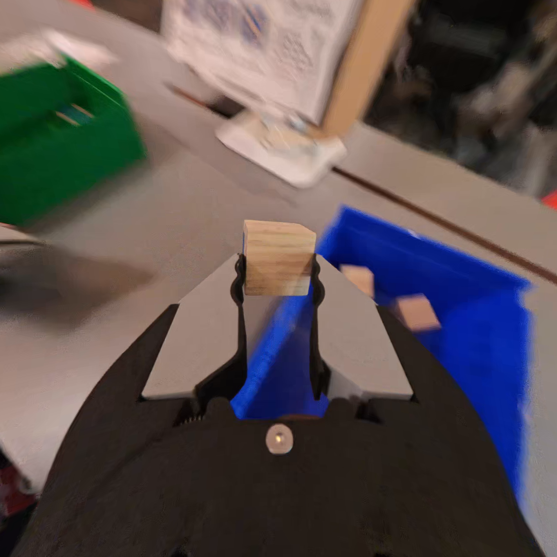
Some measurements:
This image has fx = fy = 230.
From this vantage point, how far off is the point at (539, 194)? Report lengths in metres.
It's 1.549 m away.

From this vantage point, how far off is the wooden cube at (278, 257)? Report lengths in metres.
It's 0.130 m away.

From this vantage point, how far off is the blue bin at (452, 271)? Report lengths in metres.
It's 0.272 m away.

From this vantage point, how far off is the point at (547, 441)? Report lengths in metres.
It's 0.267 m away.

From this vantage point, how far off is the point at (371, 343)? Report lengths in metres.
It's 0.077 m away.

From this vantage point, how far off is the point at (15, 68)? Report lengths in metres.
It's 0.391 m away.

